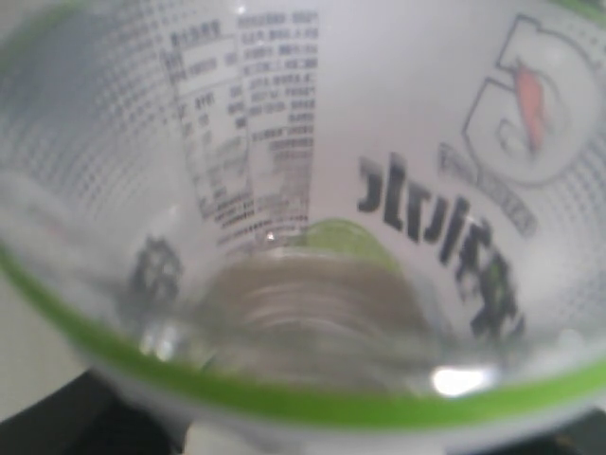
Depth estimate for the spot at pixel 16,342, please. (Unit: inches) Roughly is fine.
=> 7 in
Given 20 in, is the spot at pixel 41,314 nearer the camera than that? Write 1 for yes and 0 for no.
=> 1
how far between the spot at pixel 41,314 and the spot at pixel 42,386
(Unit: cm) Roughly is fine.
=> 3 cm
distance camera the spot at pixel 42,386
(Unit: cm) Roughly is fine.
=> 17 cm
